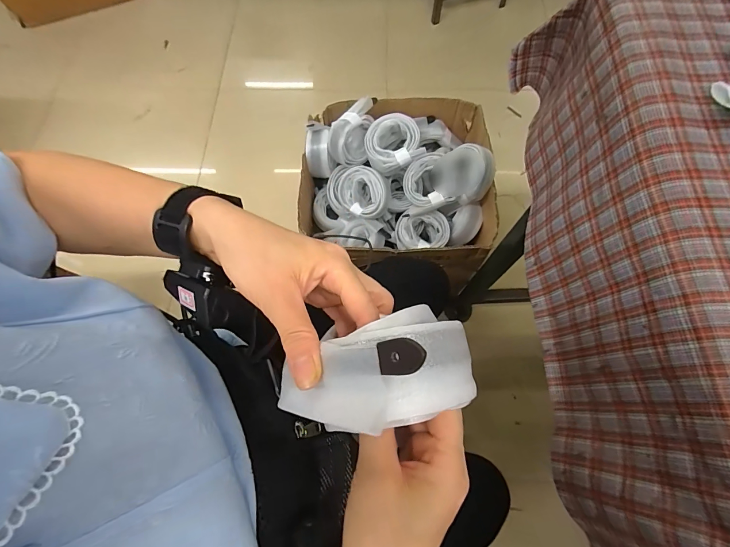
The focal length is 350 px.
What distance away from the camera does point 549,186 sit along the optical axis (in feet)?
1.123

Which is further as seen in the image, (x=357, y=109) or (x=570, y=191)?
(x=357, y=109)

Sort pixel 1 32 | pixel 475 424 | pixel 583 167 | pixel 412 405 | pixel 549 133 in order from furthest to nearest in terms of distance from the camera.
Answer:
1. pixel 1 32
2. pixel 475 424
3. pixel 549 133
4. pixel 583 167
5. pixel 412 405

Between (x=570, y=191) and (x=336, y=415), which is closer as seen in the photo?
(x=336, y=415)

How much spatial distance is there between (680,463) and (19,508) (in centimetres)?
33.1

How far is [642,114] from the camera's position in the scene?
0.811ft

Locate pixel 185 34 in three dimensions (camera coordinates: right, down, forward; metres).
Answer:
(-0.632, -0.843, 1.240)

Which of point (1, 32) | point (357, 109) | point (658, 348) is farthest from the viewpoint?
point (1, 32)

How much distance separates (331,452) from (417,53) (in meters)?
1.531

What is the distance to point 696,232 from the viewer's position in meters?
0.213

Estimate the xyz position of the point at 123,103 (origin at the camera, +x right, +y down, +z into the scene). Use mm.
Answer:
(-879, -619, 1282)

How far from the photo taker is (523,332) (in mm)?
915

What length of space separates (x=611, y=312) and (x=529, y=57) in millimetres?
297

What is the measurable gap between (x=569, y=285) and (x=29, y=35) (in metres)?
1.855

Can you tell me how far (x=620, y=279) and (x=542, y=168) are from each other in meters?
0.155

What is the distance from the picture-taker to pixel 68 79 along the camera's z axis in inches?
49.33

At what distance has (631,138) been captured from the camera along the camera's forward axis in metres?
0.249

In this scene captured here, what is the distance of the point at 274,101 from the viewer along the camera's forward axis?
4.731ft

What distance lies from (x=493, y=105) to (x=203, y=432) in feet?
4.199

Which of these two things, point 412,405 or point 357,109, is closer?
point 412,405

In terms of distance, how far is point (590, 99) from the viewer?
0.295 metres

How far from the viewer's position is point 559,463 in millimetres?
284

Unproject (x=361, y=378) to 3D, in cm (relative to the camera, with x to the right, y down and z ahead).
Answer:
(-0.2, 5.1, 17.1)
